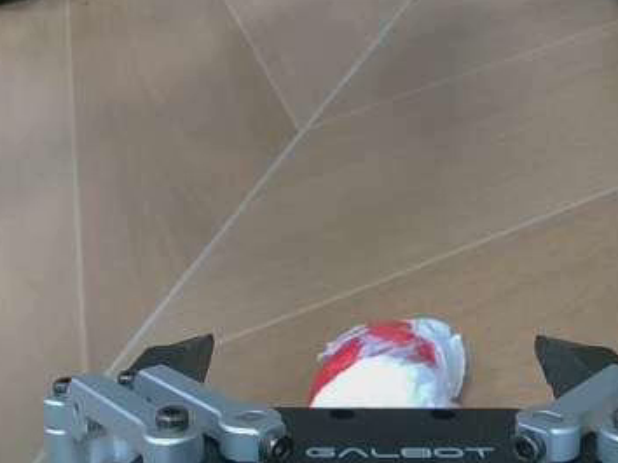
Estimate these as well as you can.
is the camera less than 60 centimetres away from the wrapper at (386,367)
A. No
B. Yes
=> B.
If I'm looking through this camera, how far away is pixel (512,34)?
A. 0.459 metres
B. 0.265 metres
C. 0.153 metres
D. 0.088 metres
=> A.
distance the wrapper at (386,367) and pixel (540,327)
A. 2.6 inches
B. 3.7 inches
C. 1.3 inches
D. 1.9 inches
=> B.
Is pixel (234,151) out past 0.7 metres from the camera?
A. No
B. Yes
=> A.
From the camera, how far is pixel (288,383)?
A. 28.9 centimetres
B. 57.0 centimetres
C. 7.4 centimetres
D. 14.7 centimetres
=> A.
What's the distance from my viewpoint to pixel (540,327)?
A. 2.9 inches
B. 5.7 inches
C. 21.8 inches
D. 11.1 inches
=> D.
